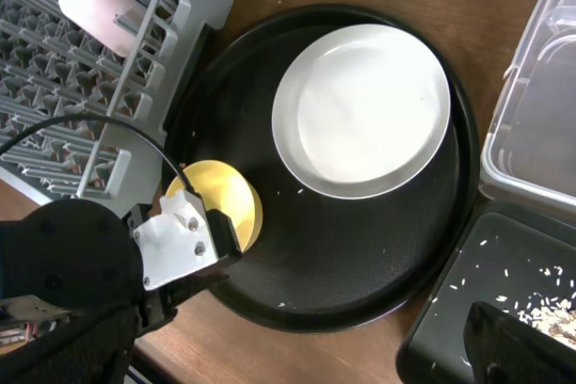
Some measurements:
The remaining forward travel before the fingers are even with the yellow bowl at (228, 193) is 0.272m.
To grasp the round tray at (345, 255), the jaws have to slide right.
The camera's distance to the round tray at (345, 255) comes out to 0.372m.
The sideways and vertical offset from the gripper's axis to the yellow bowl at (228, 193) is 0.077m to the left and 0.089m down.
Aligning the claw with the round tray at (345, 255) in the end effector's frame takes 0.049m to the right and 0.146m down.
